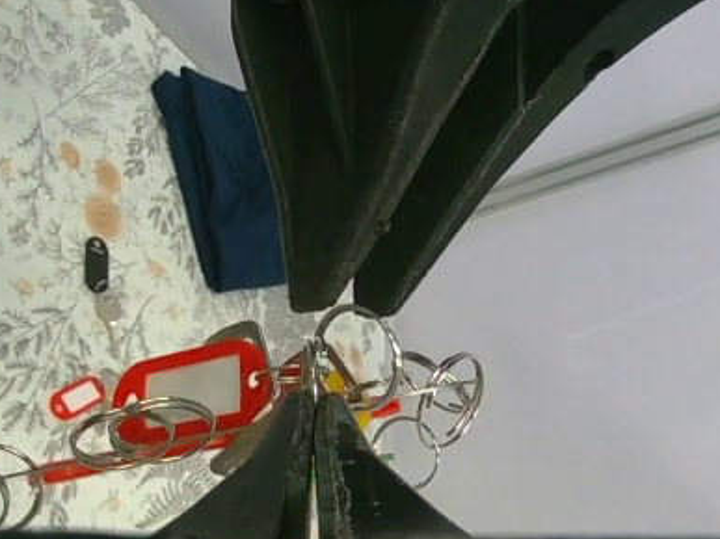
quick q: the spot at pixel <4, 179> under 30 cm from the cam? no
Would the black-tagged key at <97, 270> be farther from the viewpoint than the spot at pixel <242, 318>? no
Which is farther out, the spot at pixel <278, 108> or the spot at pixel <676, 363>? spot at pixel <676, 363>
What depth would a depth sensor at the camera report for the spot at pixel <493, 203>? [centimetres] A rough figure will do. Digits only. 102
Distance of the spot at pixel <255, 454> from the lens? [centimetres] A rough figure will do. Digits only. 10
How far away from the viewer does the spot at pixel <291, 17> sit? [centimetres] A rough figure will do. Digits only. 18
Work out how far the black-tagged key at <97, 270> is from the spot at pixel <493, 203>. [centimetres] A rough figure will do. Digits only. 61
